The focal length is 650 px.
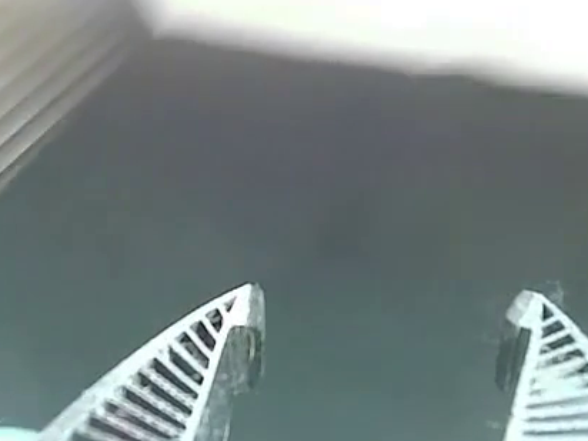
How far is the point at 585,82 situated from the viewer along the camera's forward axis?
510 millimetres

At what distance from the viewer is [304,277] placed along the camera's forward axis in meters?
0.478

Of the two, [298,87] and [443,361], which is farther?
[298,87]

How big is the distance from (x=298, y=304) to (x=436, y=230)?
11.1cm

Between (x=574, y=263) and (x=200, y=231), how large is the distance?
28.1 cm

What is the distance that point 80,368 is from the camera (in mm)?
496

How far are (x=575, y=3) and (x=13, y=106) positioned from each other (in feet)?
1.764

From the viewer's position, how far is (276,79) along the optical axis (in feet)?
2.099

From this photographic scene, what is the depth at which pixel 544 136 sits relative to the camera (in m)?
0.485

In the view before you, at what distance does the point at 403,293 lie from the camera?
0.440 meters

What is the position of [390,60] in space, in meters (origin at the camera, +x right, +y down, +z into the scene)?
(0.090, -0.150, 0.606)

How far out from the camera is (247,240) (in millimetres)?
514

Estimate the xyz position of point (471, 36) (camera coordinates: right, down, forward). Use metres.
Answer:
(0.160, -0.166, 0.584)

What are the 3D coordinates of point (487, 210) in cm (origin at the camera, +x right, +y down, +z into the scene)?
(13.5, -0.7, 45.6)

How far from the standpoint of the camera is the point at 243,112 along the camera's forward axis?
0.624 m

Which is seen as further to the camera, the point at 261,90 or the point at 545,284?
the point at 261,90

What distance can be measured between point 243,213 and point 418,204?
14.4 centimetres

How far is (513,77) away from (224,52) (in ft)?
1.039

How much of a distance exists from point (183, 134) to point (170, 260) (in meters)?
0.160

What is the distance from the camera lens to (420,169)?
0.505m

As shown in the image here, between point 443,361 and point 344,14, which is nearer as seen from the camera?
point 443,361
